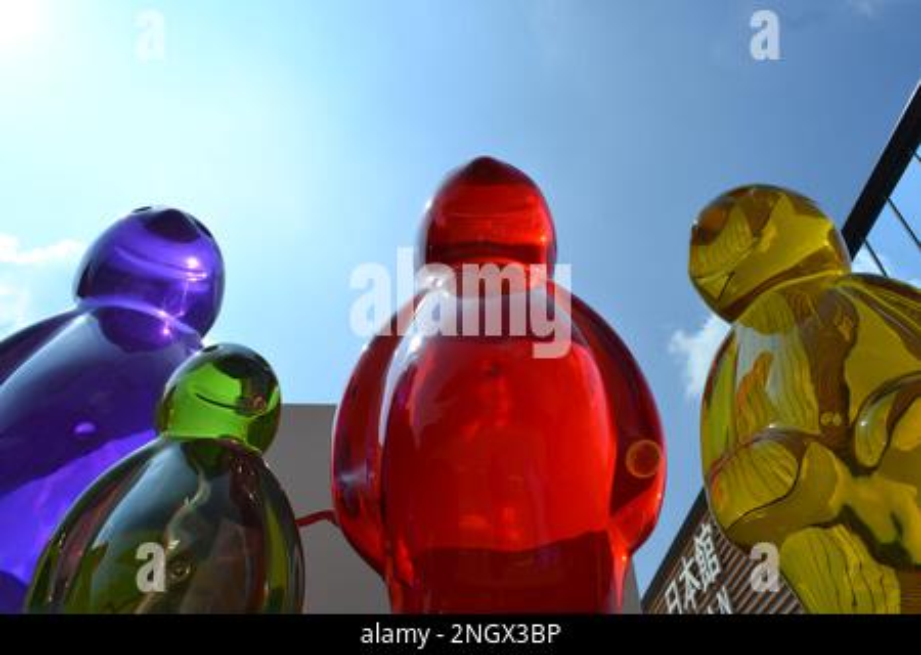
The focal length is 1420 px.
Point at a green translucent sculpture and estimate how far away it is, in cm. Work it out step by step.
Pixel: (185, 508)
Opposite edges: (105, 613), (277, 381)
Span in pixels = √((277 − 105)² + (613 − 381)²) = 289 px
Physical span ≈ 83.2 cm
Depth = focal length × physical span / span in pixels = 1420 × 83.2 / 289 = 408.8 cm
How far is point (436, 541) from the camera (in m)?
3.952
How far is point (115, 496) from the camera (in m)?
4.212
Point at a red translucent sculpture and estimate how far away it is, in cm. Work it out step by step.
Pixel: (496, 424)
Opposite edges: (479, 162), (508, 608)
Span in pixels = √((508 − 479)² + (608 − 162)²) = 447 px
Physical span ≈ 130.7 cm
Depth = focal length × physical span / span in pixels = 1420 × 130.7 / 447 = 415.2 cm
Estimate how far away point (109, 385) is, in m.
4.851
